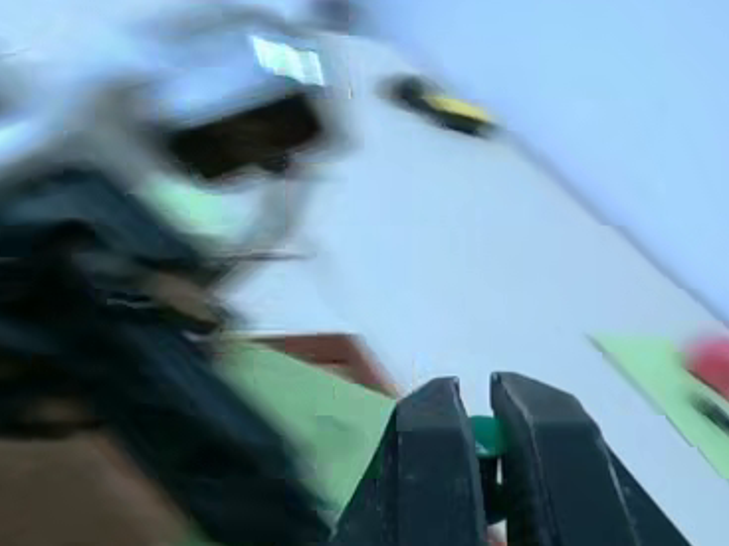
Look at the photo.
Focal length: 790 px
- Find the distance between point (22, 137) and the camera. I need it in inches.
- 6.6 inches from the camera.
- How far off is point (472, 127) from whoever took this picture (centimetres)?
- 81.8 centimetres, roughly.
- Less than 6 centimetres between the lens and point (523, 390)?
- No
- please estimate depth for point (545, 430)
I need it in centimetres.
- Roughly 7.7 centimetres from the viewpoint.
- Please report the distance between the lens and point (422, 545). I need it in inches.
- I'd say 2.5 inches.
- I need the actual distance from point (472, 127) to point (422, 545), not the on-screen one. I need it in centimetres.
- It's about 78.1 centimetres.
